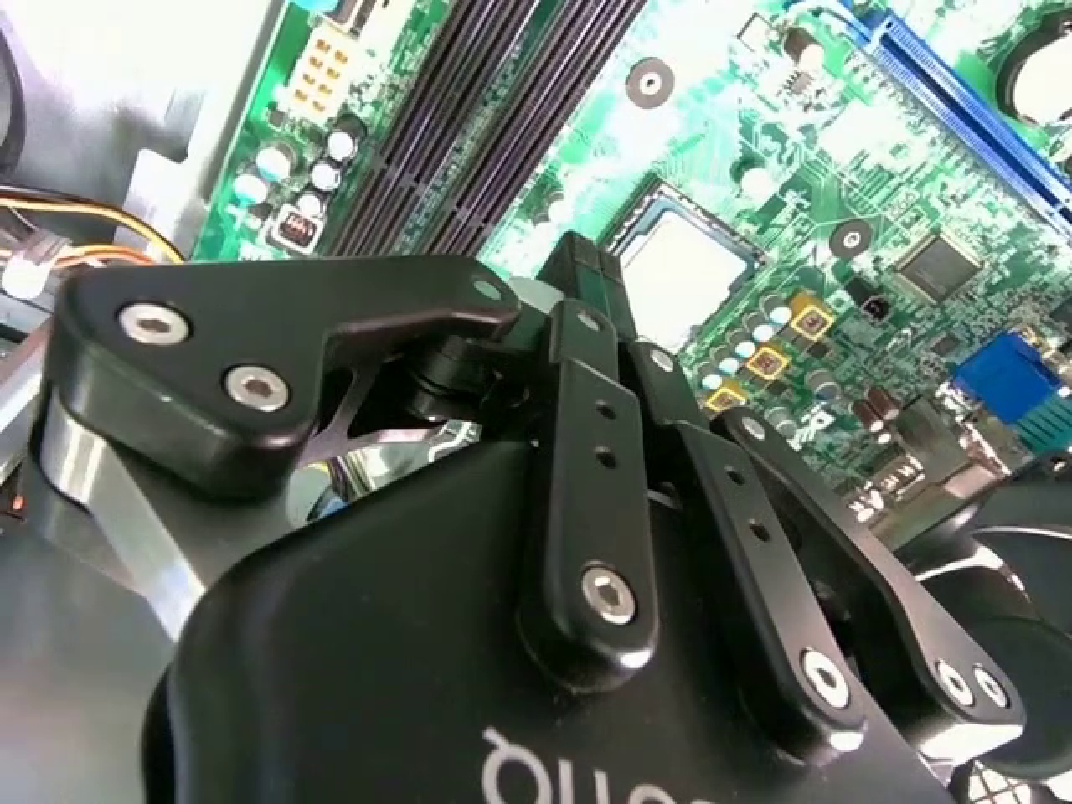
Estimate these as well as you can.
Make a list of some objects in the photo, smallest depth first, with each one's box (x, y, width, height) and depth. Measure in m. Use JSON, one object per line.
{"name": "orange wire", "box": [57, 245, 99, 23], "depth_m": 0.169}
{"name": "green motherboard", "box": [194, 0, 878, 499], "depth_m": 0.192}

